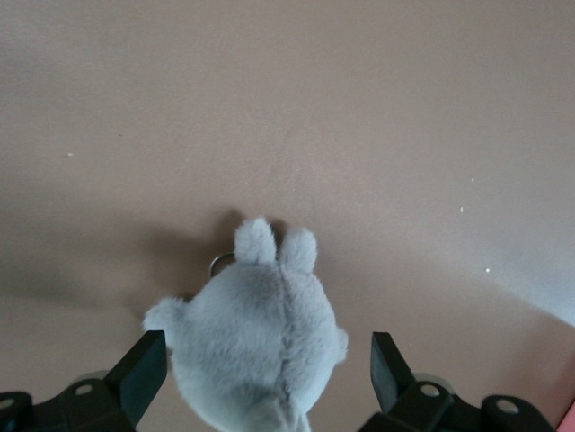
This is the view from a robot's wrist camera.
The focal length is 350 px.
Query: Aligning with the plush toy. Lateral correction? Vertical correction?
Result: 4 mm to the left, 6 mm up
